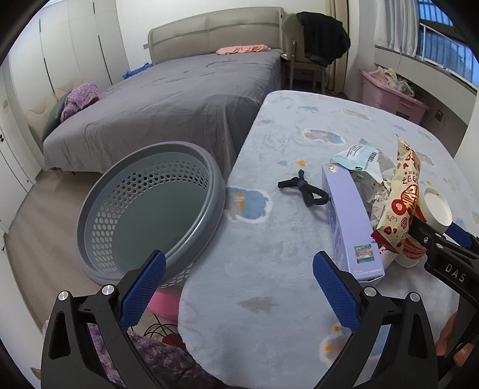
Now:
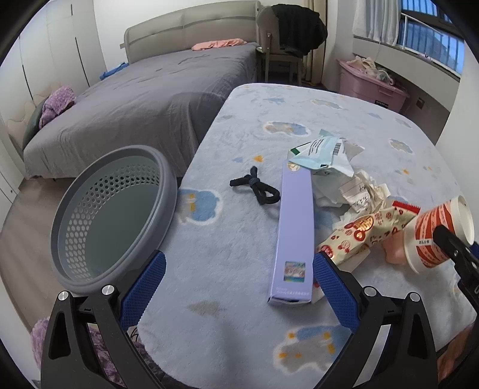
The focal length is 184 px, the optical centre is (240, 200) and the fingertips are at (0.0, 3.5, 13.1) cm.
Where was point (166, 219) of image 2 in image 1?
[216, 215]
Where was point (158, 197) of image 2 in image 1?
[209, 193]
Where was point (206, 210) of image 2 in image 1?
[256, 209]
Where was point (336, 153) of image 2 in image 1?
[371, 160]
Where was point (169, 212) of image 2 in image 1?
[220, 209]
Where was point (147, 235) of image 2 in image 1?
[199, 230]
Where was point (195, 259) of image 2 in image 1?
[247, 256]
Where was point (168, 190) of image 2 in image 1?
[218, 187]
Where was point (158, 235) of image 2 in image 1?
[209, 231]
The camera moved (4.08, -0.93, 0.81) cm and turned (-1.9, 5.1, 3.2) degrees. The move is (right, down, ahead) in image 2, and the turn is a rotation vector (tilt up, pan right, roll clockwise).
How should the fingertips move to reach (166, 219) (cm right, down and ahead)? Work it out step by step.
In image 1: (216, 215)
Lens distortion: too large to triangulate
Depth ≈ 19.7 cm
Right of the camera ≈ -8.4 cm
Down from the camera ≈ 2.2 cm
From the fingertips = (right, down, depth) − fingertips = (-8.4, 2.2, 19.7) − (0.0, 3.5, 13.1) = (-8.4, -1.3, 6.6) cm
Would closing now pinch that exact spot? no
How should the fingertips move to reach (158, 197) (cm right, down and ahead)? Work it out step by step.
In image 1: (209, 193)
Lens distortion: too large to triangulate
Depth ≈ 20.1 cm
Right of the camera ≈ -9.6 cm
Down from the camera ≈ -0.4 cm
From the fingertips = (right, down, depth) − fingertips = (-9.6, -0.4, 20.1) − (0.0, 3.5, 13.1) = (-9.6, -3.9, 7.0) cm
Would closing now pinch that exact spot? no
